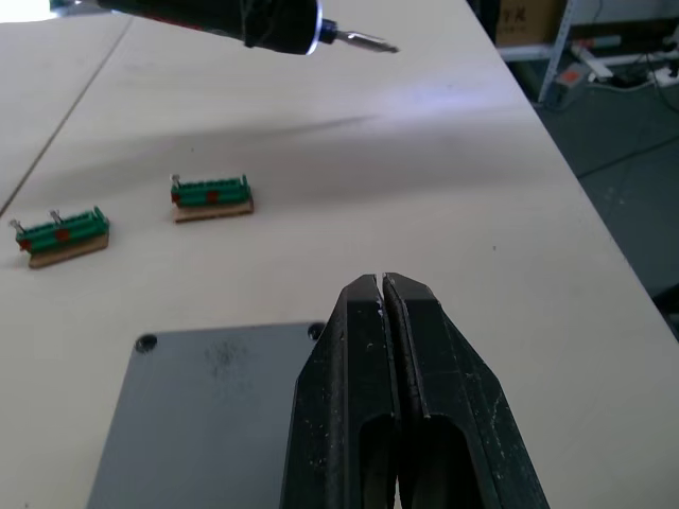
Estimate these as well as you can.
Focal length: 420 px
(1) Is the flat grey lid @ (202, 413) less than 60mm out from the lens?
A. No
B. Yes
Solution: A
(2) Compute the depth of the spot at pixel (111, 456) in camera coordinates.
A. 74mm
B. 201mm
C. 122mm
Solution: C
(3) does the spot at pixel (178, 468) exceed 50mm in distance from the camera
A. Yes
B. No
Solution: A
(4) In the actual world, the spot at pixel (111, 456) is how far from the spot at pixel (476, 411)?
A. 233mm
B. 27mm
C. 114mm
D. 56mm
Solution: C
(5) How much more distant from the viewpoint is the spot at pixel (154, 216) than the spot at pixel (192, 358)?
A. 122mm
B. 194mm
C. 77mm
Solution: A
